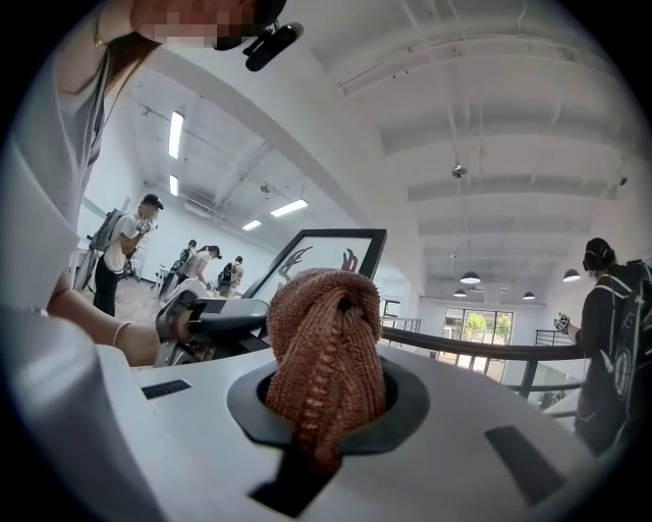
**Compute the depth of the point at (411, 207) in camera coordinates.**
It's about 11.7 ft away.

**Compute the norm of the vector from the point at (337, 156) to the point at (439, 228).**
Roughly 13.7 ft in a straight line.

**Is the point at (443, 154) in front of the point at (439, 228), as seen from the camera?**
yes

**What distance is there between the point at (411, 207) and the point at (430, 155)?**
I get 5.1 ft.

